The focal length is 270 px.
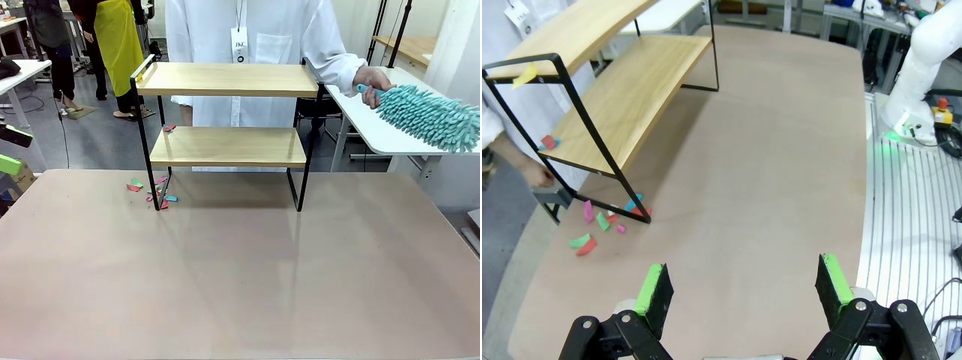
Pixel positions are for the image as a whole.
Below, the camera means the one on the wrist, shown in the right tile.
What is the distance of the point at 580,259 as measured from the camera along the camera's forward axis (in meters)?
0.466

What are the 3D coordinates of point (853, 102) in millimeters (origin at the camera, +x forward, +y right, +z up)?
(660, 345, 221)

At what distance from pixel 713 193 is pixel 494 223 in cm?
193.9

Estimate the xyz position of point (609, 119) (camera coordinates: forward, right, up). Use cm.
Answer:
(43.4, -20.1, 11.3)

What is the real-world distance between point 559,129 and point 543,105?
0.219m

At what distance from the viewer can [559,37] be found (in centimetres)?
27.5

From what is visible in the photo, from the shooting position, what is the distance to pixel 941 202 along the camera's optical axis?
636 millimetres

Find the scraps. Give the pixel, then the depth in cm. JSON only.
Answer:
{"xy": [603, 225], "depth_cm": 50.2}

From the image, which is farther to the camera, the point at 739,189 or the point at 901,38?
the point at 901,38

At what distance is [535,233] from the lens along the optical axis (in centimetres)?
142.9

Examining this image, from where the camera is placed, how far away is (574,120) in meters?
0.443

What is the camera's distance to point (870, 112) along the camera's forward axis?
83.5 centimetres

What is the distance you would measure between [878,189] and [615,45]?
4.340ft

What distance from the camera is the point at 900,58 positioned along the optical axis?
1494 mm

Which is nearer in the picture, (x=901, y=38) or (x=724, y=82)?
(x=724, y=82)

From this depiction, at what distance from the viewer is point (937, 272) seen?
529 mm

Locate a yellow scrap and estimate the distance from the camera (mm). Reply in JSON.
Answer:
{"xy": [524, 75], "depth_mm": 224}

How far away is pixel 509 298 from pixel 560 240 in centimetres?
136.6

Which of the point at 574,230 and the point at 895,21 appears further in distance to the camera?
the point at 895,21
